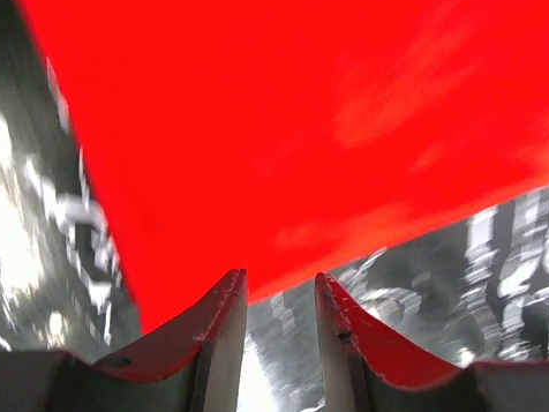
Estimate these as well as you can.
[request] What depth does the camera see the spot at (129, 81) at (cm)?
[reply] I'd estimate 15.8 cm.
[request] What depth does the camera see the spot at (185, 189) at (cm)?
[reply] I'd estimate 17.7 cm.
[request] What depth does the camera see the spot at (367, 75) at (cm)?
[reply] I'd estimate 18.7 cm.
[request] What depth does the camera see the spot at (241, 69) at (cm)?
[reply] I'd estimate 17.0 cm.
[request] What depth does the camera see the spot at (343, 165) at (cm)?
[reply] I'd estimate 19.6 cm.
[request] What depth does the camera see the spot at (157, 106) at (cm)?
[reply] I'd estimate 16.4 cm.
